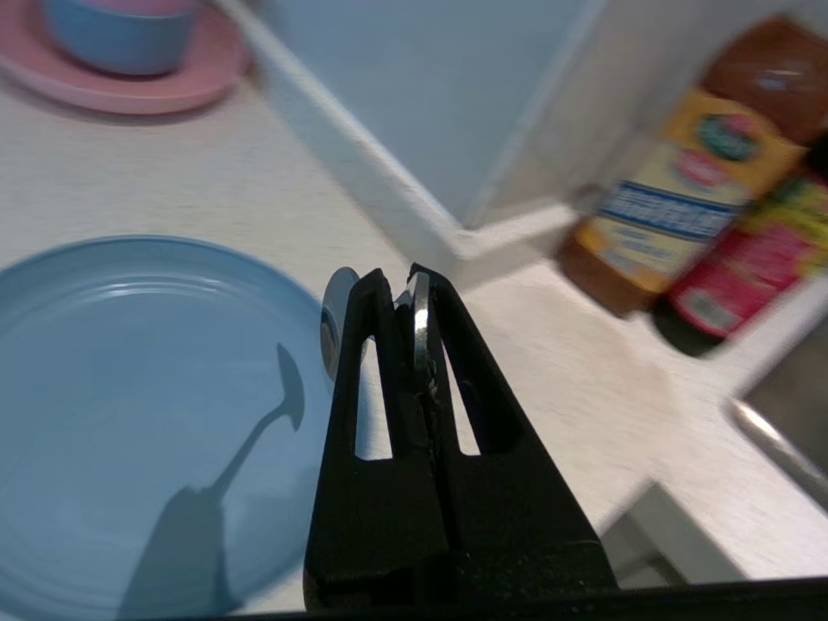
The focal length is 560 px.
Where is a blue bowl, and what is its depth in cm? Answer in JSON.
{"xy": [118, 35], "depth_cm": 40.8}
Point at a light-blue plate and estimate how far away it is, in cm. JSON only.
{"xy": [74, 414], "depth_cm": 26.0}
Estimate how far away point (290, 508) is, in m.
0.262
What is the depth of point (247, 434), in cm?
28.2
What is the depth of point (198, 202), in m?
0.388
